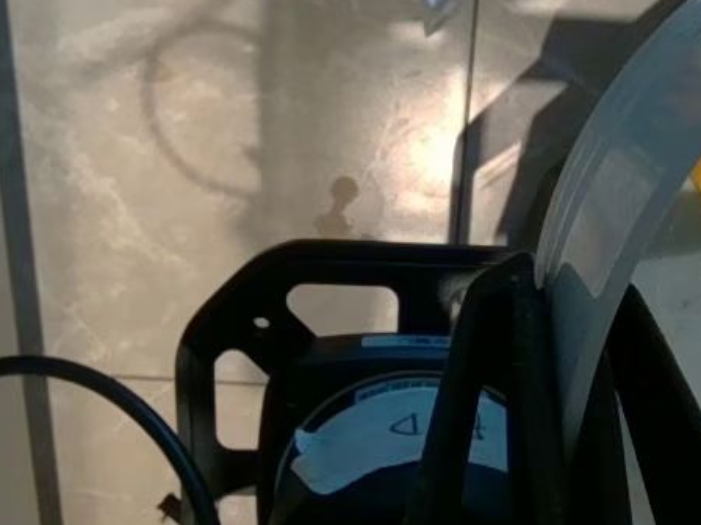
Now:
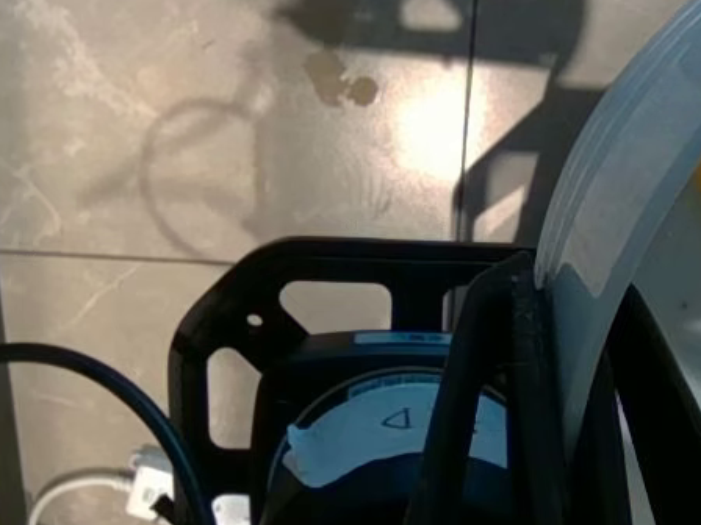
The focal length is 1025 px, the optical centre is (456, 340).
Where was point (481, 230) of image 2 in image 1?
hidden
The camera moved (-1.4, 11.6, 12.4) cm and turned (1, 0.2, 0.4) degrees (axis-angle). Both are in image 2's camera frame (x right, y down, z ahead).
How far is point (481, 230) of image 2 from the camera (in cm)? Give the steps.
Match in image 1: hidden, so can't triangulate
Depth ≈ 79.6 cm
